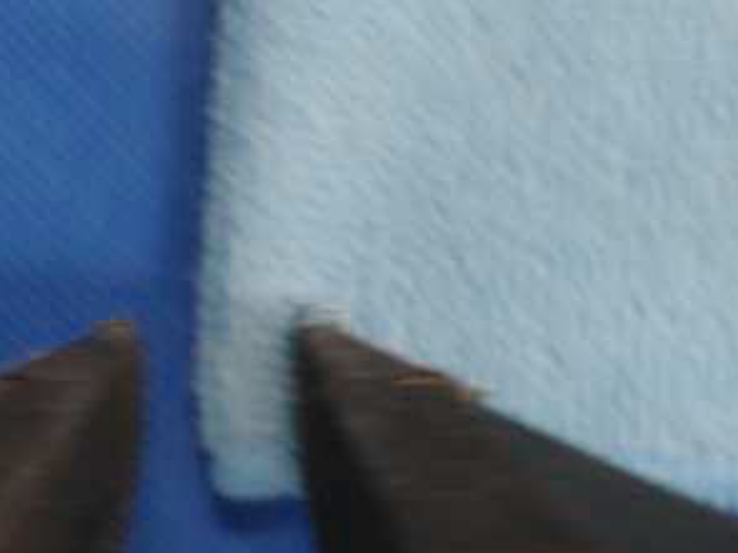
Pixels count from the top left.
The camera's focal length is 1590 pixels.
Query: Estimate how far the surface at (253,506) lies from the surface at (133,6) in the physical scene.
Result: 5.3 centimetres.
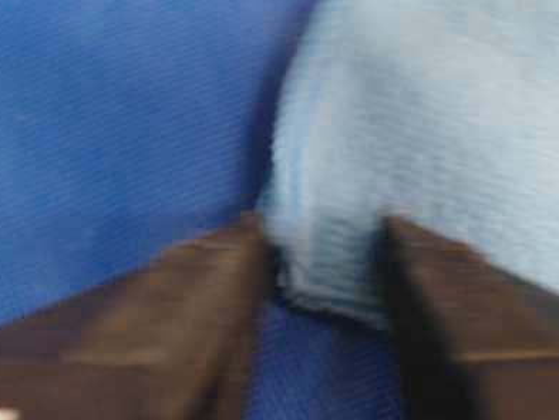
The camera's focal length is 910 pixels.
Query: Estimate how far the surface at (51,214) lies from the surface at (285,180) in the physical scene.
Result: 4.0 centimetres.
